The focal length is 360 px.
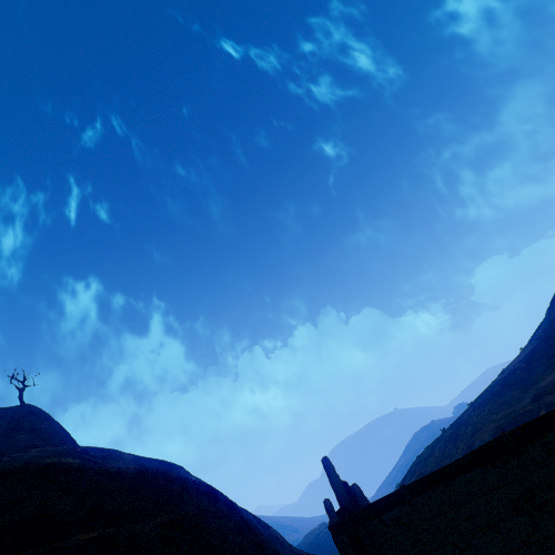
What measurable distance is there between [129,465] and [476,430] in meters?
28.2

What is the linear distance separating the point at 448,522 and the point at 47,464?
10969 mm

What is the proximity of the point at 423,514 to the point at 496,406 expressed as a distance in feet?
125

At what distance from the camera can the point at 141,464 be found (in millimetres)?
25587

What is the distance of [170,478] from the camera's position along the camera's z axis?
33.3 feet

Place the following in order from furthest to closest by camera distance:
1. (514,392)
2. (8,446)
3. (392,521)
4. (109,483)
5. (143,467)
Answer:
(514,392) → (8,446) → (143,467) → (109,483) → (392,521)

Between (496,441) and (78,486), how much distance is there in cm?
1036

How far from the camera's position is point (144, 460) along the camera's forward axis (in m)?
26.7

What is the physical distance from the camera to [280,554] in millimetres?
9477

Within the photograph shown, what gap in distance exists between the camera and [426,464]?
37.4 metres

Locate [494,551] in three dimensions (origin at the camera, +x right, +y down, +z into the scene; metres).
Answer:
(2.12, 2.71, 3.60)

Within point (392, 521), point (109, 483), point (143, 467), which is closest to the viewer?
point (392, 521)

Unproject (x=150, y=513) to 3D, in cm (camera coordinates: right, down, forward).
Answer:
(-342, 630, 903)

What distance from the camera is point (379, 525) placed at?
4.20 m

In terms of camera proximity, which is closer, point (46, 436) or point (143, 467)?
point (143, 467)

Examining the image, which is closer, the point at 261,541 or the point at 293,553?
the point at 261,541

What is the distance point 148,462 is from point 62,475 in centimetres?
1974

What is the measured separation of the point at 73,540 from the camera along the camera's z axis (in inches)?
243

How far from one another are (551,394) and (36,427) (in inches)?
1491

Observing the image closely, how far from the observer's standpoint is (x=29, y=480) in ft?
29.3

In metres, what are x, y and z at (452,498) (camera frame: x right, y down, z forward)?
(1.86, 2.39, 3.91)

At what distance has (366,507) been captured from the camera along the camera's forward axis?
4.34 metres

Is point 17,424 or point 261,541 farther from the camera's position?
point 17,424
